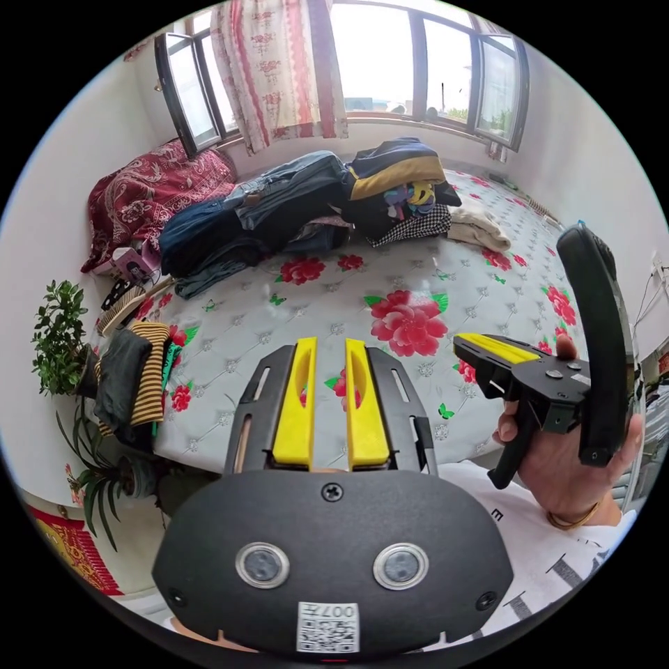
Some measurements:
In camera coordinates, the surface at 203,463 has a depth of five hundred twenty millimetres.
The camera sees the surface at 169,270 at a depth of seven hundred fifty-nine millimetres.
The depth of the surface at 207,332 is seven hundred sixty-six millimetres.
The z-distance from the camera to the surface at 185,394 is six hundred thirty-four millimetres.
Seen from the camera, the surface at 493,453 lies at a depth of four hundred seventy-three millimetres.
From where the picture was taken, the surface at 235,382 is about six hundred forty-eight millimetres away.
